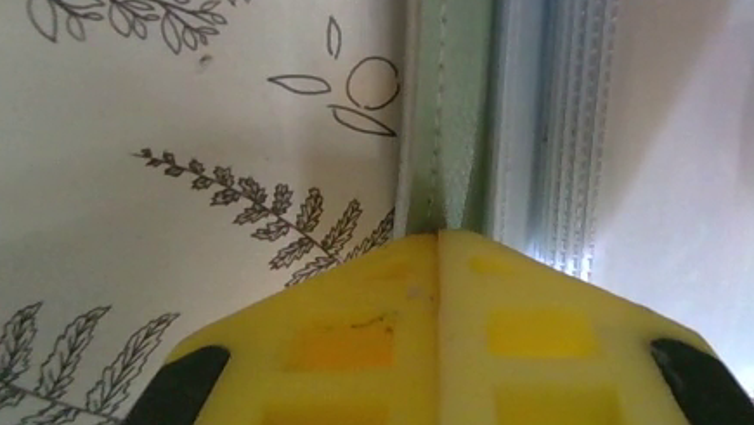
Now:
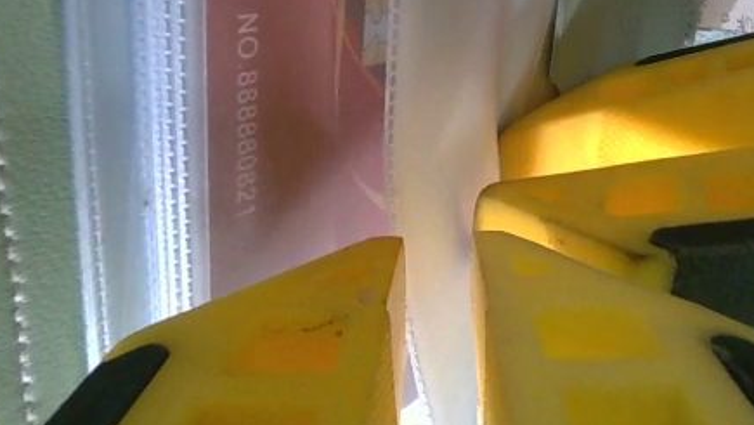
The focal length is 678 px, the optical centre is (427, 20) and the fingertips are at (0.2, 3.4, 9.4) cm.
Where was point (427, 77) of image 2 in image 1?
out of view
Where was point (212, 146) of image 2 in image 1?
[613, 88]
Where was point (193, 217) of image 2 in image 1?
[588, 156]
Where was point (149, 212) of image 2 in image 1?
[548, 148]
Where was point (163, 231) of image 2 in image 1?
[558, 167]
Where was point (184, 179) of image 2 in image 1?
[585, 118]
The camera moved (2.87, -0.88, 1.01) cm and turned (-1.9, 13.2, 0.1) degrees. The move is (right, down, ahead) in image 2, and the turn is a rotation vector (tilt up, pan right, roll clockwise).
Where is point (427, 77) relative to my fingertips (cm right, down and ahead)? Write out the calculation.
Match in image 1: out of view, so can't triangulate
Depth by eye ≈ 10.8 cm
Right of the camera = (x − centre x) × depth ÷ focal length = (427 − 427) × 10.8 ÷ 678 = 0.0 cm
Down from the camera = (y − centre y) × depth ÷ focal length = (77 − 20) × 10.8 ÷ 678 = 0.9 cm
From the fingertips = (right, down, depth) − fingertips = (0.0, 0.9, 10.8) − (0.2, 3.4, 9.4) = (-0.2, -2.5, 1.4) cm
Would closing now pinch that exact spot? no
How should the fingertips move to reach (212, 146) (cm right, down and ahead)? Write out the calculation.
Match in image 1: (613, 88)
Lens distortion: small
Without the rotation = (613, 88) rotated by (1.9, -13.2, -0.1) degrees = (452, 63)
Shift in x = 452 − 212 = 240 px
Pixels from centre = 452 − 427 = 25 px
Depth = (focal length × move right − pixels from centre × move ahead) ÷ shift = (678 × 2.87 − 25 × 1.01) ÷ 240 = (1945.86 − 25.25) ÷ 240 = 1920.61 ÷ 240 = 8.0 cm
Right of the camera = (x − centre x) × depth ÷ focal length = (212 − 427) × 8.0 ÷ 678 = -2.5 cm
Down from the camera = (y − centre y) × depth ÷ focal length = (146 − 20) × 8.0 ÷ 678 = 1.5 cm
From the fingertips = (right, down, depth) − fingertips = (-2.5, 1.5, 8.0) − (0.2, 3.4, 9.4) = (-2.7, -1.9, -1.4) cm
Would closing now pinch that exact spot? no
